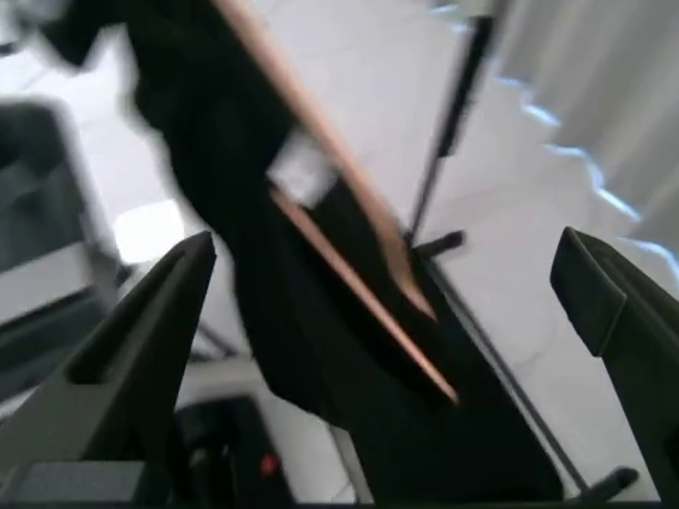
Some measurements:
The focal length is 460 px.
**distance from camera to the spot at (560, 164), in meters? Number only.**
1.45

**camera to the spot at (443, 217) distance pls
[meters] Number only.**
1.38

**Compute the depth of the spot at (549, 310) in camera coordinates. [meters] Number only.**
1.23

**What's the camera depth reading for the spot at (501, 62), in meters? Number only.**
1.58

**How far from the camera would you say the spot at (584, 28) is, in meters? Number only.**
1.23

**how far is it the spot at (596, 132) to the spot at (560, 164)
[meters] Number only.**
0.15

